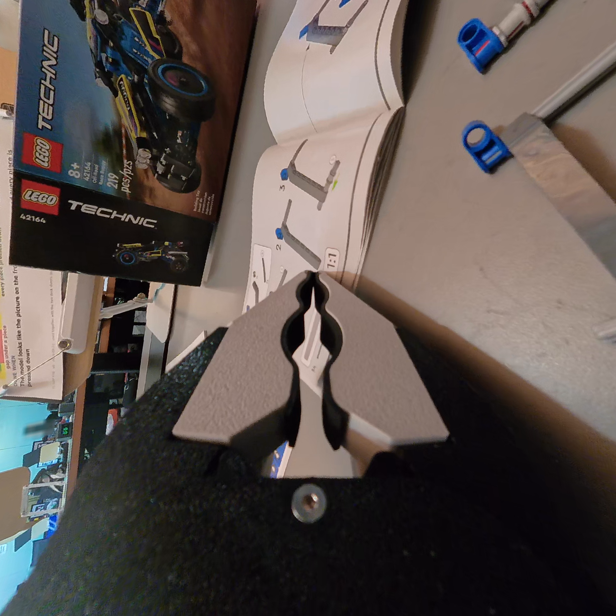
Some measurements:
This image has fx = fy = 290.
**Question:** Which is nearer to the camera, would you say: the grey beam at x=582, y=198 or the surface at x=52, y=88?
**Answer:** It's the grey beam at x=582, y=198.

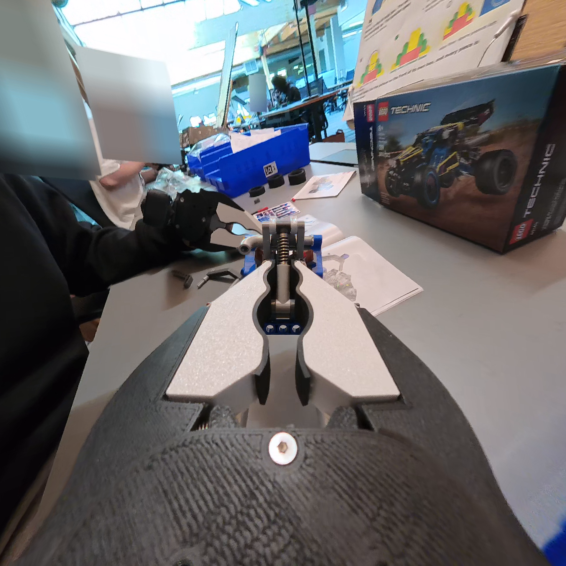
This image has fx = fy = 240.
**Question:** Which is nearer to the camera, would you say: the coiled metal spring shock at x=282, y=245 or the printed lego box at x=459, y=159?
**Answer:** It's the coiled metal spring shock.

